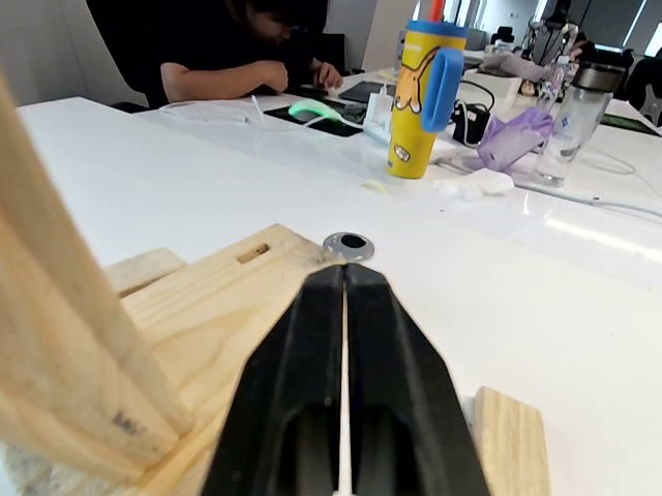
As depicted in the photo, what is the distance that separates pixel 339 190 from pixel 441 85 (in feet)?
0.623

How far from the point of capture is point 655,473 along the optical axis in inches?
7.36

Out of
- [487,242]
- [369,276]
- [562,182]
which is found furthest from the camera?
[562,182]

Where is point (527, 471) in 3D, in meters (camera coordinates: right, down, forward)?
(0.102, 0.111, 0.166)

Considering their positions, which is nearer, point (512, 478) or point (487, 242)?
point (512, 478)

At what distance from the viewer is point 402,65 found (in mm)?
461

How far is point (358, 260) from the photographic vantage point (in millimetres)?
336

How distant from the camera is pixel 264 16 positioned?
850 mm

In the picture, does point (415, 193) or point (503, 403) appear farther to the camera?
point (415, 193)

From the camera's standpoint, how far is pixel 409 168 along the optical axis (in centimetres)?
52.7

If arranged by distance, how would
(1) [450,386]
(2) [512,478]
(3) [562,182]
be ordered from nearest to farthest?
(1) [450,386] < (2) [512,478] < (3) [562,182]

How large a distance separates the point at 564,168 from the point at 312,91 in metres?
0.749

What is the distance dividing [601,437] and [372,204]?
337 mm

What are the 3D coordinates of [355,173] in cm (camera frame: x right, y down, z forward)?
(3.4, -15.3, 53.3)

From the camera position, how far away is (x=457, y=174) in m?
0.575

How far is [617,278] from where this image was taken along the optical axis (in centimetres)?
35.8

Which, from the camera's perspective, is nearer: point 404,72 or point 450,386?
point 450,386

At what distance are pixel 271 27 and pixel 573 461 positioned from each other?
1.075 meters

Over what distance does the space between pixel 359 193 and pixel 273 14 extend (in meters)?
0.709

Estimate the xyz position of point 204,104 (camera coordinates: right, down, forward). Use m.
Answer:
(-0.321, -0.388, 0.771)

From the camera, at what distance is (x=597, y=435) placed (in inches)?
8.12

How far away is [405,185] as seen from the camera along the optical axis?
0.515 meters

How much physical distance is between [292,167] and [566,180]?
19.79 inches
